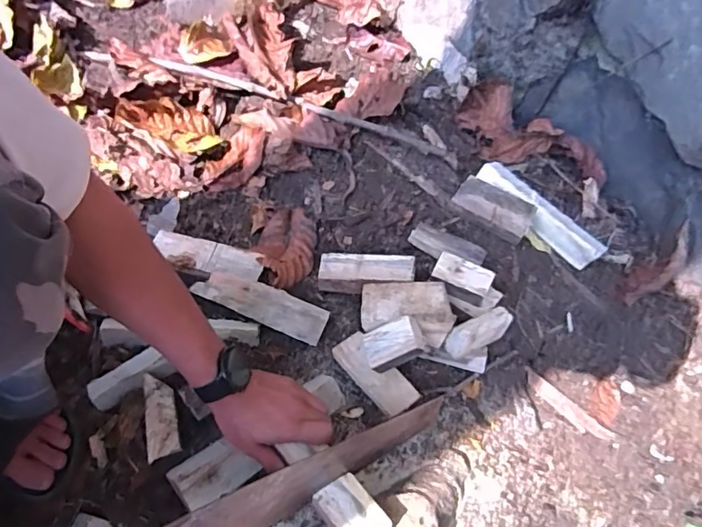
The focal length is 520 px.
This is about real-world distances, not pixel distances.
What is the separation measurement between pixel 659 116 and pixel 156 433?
2.299ft

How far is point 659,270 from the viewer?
29.07 inches

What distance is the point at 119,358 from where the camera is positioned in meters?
0.578

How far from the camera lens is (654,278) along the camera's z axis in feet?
2.370

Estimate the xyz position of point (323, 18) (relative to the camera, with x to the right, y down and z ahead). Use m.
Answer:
(-0.061, -0.429, 1.004)

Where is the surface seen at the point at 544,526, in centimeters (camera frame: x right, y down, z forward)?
(20.2, 28.4, 57.1)

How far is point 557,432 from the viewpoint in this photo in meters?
0.626

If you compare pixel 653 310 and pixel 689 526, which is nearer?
pixel 689 526

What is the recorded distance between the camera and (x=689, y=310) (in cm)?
70.1

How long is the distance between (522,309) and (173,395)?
44.8cm

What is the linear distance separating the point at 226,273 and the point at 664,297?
0.540 metres

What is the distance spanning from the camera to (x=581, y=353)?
685mm

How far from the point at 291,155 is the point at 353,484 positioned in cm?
50.2

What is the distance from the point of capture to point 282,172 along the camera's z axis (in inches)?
31.44

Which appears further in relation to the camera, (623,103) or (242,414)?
(623,103)

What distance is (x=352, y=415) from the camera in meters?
0.595

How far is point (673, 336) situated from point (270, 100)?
61.9cm

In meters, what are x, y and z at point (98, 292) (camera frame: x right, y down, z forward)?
(-0.214, 0.023, 0.414)

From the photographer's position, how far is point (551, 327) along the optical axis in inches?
27.63

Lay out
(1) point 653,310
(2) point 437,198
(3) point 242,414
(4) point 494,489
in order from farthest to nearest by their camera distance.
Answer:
(2) point 437,198, (1) point 653,310, (4) point 494,489, (3) point 242,414

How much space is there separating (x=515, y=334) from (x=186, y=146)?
0.519 meters

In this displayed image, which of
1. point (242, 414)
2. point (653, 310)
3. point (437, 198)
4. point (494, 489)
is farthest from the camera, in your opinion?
point (437, 198)
